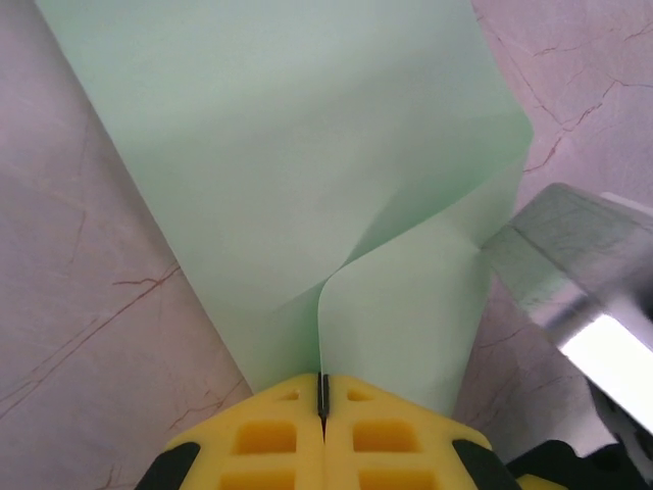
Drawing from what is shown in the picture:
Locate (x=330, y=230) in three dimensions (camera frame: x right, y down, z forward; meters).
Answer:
(0.002, -0.004, 0.093)

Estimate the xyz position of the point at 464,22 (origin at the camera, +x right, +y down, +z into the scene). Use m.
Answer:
(0.039, -0.061, 0.109)

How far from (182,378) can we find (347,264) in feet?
0.144

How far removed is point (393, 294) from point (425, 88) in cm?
5.4

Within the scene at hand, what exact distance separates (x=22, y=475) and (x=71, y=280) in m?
0.035

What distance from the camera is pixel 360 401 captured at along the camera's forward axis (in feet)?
0.250

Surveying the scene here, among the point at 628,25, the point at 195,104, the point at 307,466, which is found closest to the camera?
the point at 307,466

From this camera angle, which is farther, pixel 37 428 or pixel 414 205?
pixel 414 205

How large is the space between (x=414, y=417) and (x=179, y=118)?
0.070m

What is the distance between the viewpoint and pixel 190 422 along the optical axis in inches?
3.22

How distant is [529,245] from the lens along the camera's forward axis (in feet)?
0.257

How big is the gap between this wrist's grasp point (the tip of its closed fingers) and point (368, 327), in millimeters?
20

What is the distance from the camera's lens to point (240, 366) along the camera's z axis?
3.38 inches

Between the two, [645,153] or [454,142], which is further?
[645,153]

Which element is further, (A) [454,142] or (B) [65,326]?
(A) [454,142]

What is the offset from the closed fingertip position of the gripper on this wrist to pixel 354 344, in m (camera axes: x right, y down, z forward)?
(0.008, -0.011, 0.006)

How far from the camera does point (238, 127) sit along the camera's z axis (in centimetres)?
8.1

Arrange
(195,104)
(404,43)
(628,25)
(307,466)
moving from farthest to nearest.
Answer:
(628,25) → (404,43) → (195,104) → (307,466)

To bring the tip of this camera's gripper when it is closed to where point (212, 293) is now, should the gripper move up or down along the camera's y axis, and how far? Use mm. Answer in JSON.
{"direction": "up", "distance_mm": 26}

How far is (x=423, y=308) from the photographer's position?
0.109m

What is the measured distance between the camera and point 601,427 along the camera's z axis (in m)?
0.162

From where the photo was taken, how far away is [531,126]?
12.5cm

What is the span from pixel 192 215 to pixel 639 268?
0.239 feet

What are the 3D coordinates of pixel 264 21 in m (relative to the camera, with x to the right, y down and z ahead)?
(-0.012, -0.046, 0.082)

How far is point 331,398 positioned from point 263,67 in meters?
0.068

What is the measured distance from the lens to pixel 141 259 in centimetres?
7.5

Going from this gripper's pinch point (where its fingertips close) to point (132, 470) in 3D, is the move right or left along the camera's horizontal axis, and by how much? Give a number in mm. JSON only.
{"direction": "left", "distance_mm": 37}
